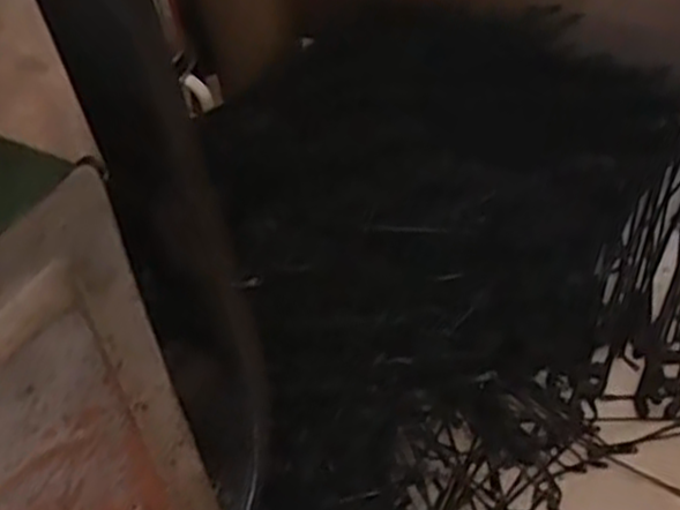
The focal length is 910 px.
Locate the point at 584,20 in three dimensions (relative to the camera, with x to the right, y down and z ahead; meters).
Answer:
(0.158, -0.152, 0.578)

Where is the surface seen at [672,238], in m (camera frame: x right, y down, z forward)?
(0.186, -0.009, 0.500)

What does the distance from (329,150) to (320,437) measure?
0.175 meters

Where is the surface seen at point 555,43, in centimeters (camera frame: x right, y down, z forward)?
(14.6, -14.3, 60.5)

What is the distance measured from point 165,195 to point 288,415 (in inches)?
8.02

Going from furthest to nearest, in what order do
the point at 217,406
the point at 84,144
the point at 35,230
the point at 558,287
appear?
the point at 84,144 → the point at 558,287 → the point at 217,406 → the point at 35,230

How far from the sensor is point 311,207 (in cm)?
47.3

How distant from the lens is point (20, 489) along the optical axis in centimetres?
15.3

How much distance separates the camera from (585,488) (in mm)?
391

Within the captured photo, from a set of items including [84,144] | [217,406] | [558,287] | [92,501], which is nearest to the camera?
[92,501]

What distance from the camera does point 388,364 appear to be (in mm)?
402

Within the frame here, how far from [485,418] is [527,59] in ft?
0.884

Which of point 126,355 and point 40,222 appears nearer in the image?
point 40,222

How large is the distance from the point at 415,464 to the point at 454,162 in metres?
0.162

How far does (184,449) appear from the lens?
202mm

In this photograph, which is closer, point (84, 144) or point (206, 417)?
point (206, 417)

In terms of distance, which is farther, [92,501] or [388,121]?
[388,121]

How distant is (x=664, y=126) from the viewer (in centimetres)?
54.7

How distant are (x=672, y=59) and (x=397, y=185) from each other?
0.730ft

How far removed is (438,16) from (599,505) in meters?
0.356

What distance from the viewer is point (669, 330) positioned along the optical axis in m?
0.448

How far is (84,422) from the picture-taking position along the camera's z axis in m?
0.163

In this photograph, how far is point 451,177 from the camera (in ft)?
1.508
